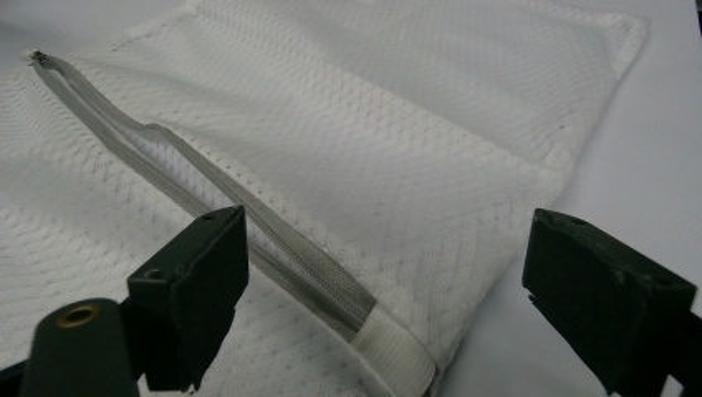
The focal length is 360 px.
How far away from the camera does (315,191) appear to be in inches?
6.06

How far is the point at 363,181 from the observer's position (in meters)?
0.163

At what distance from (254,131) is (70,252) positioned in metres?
0.093

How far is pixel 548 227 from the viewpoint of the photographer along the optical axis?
0.270 feet

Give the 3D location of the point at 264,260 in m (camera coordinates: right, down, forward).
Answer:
(-0.031, 0.022, 0.129)

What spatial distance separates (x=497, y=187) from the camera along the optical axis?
15.8cm

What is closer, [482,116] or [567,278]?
[567,278]

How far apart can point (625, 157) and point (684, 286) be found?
0.140 meters

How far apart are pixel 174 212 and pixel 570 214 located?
0.158m

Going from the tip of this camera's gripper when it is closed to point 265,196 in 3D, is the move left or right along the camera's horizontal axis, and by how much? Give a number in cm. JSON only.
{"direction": "left", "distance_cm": 4.0}

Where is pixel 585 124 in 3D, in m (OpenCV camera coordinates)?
(0.120, -0.037, 0.182)

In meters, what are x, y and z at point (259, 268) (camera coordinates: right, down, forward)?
(-0.033, 0.025, 0.128)

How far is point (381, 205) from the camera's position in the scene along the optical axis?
0.505ft

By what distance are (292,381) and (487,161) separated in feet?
0.407

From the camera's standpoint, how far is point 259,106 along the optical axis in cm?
19.7

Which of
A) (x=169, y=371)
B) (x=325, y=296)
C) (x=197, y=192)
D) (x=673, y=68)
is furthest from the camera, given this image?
(x=673, y=68)

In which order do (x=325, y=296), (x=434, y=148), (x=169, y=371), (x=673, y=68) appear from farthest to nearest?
(x=673, y=68) → (x=434, y=148) → (x=325, y=296) → (x=169, y=371)

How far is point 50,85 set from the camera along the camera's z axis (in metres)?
0.190

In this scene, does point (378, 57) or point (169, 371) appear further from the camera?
point (378, 57)

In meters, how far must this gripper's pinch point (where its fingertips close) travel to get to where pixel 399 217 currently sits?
0.039

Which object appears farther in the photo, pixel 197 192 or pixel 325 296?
pixel 197 192

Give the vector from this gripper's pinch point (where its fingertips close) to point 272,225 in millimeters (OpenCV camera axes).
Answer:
(-37, 3, 17)

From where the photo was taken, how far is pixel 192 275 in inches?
2.60

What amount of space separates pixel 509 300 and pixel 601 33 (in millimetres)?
222

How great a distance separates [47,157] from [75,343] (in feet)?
0.504

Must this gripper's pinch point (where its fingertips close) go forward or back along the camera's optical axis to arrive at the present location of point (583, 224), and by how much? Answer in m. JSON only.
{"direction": "back", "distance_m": 0.030}

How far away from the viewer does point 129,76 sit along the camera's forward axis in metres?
0.202
